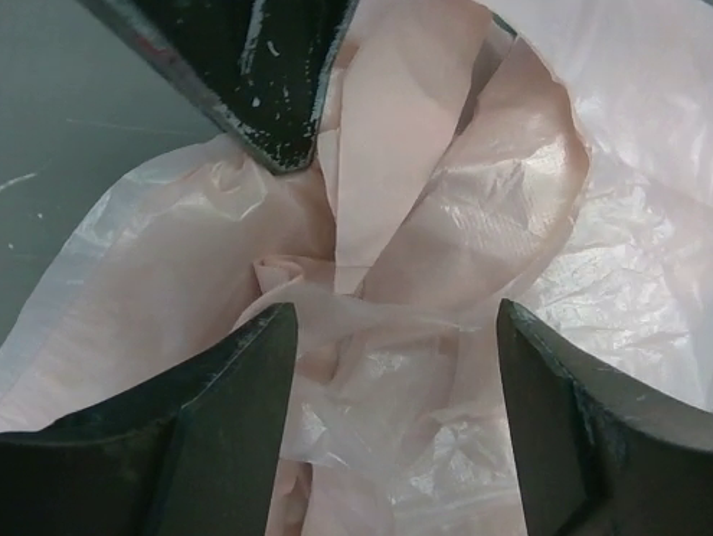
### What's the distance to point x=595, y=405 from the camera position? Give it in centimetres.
Around 8 centimetres

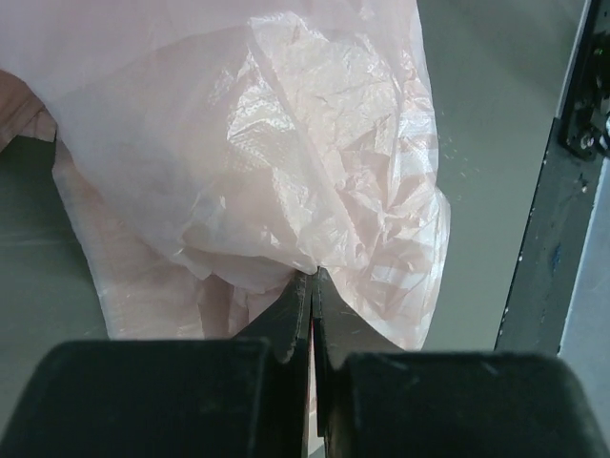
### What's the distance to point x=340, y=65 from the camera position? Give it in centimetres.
Around 14 centimetres

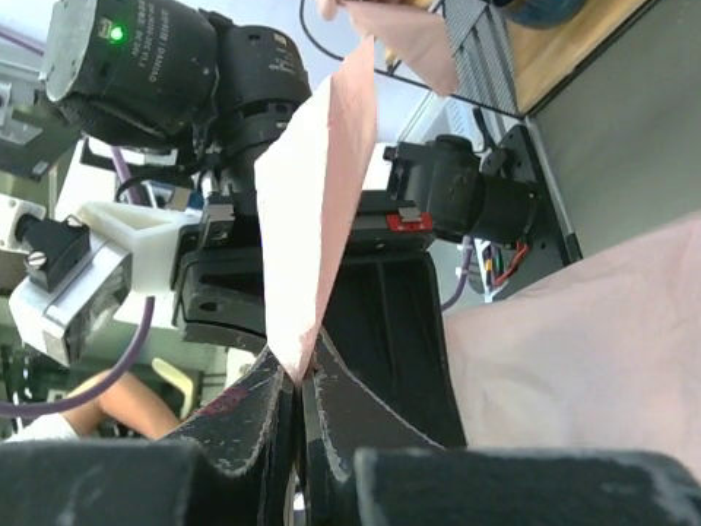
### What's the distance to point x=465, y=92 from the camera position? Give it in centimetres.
Around 72 centimetres

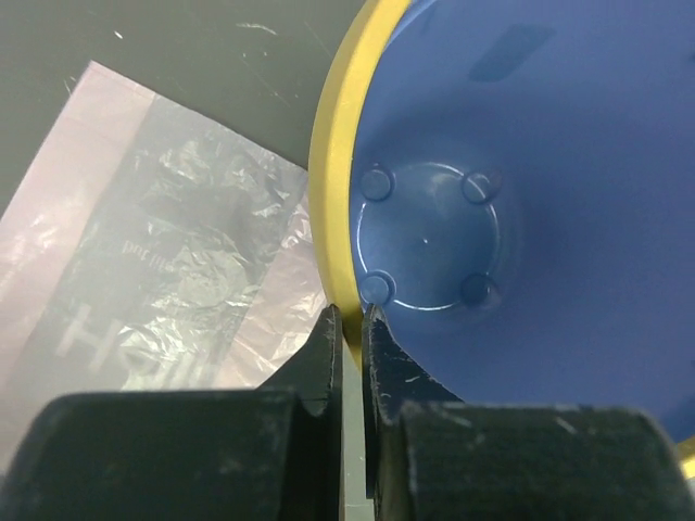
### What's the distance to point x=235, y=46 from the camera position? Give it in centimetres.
Around 43 centimetres

